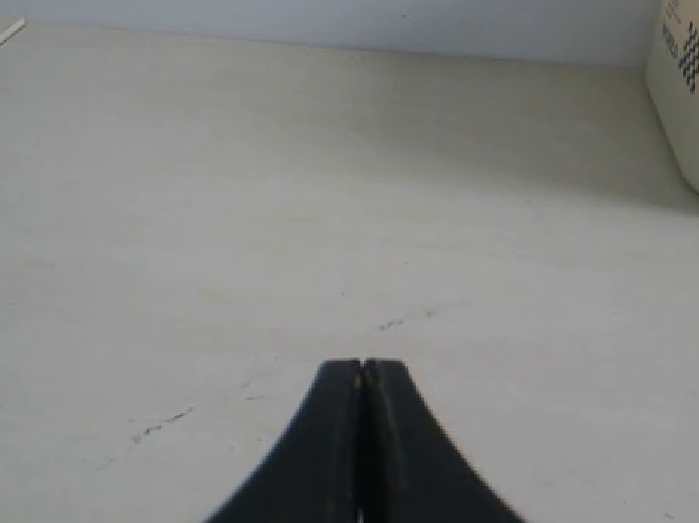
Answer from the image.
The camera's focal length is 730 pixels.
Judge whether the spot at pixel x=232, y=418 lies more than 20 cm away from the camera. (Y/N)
Y
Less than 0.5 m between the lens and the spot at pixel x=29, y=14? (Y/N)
N
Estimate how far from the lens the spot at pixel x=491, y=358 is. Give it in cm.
36.8 cm
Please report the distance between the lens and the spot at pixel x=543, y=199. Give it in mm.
478 mm
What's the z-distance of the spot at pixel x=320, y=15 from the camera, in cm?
64.9 cm
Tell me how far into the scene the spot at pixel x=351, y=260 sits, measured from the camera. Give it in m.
0.424 m
